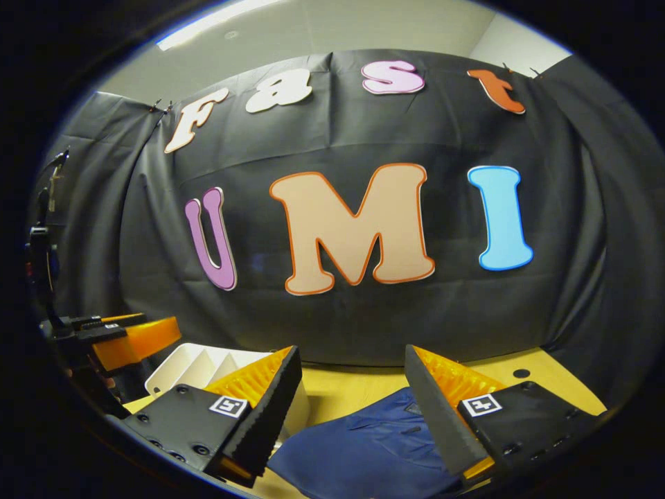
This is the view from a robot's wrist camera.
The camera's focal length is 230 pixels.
Which sits closer to the camera, pixel (316, 290) or pixel (368, 175), in this frame?
(A) pixel (316, 290)
(B) pixel (368, 175)
Answer: B
Which one is more in the foreground, pixel (492, 220) or the tabletop seen at (357, 384)?
(A) the tabletop seen at (357, 384)
(B) pixel (492, 220)
Answer: B
Estimate the real-world distance between the tabletop seen at (357, 384) and the bookshelf seen at (199, 364).
(A) 0.740 m
(B) 0.432 m
(C) 1.265 m
Answer: B
Compute the norm of the vector from pixel (418, 294) to pixel (368, 175).
(A) 0.341 m
(B) 0.490 m
Answer: A
I need to know which is nearer the camera, pixel (306, 348) or the bookshelf seen at (199, 364).
(A) the bookshelf seen at (199, 364)
(B) pixel (306, 348)
Answer: A
i need the depth for pixel (176, 299)
(A) 0.340 m
(B) 0.612 m
Answer: B
what is distance of pixel (222, 213) to the camera
(A) 0.241 m
(B) 0.511 m
(C) 1.084 m
Answer: B
